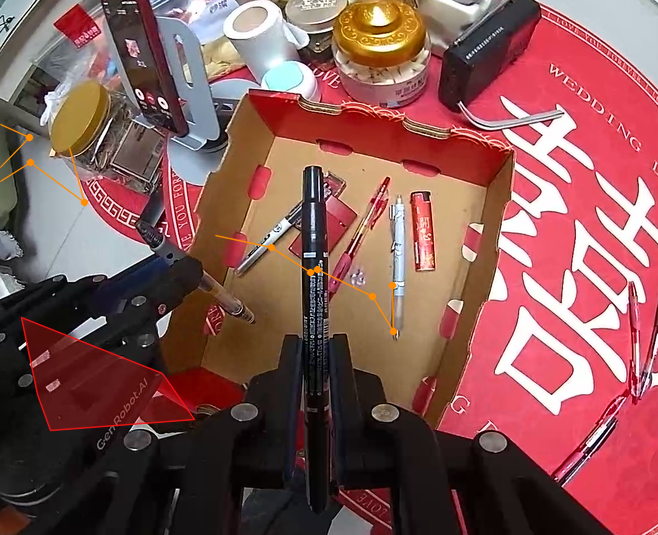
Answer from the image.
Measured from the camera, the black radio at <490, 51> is 25.3cm away.
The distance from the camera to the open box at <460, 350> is 25.7cm.
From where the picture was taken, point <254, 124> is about 31.6cm away.
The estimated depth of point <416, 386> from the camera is 31.2cm.
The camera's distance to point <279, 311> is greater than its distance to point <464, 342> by 9.2cm.
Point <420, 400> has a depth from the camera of 30.9cm.
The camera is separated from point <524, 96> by 31.9cm.
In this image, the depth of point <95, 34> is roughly 29.4cm.
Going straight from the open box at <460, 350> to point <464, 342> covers 0.9cm.
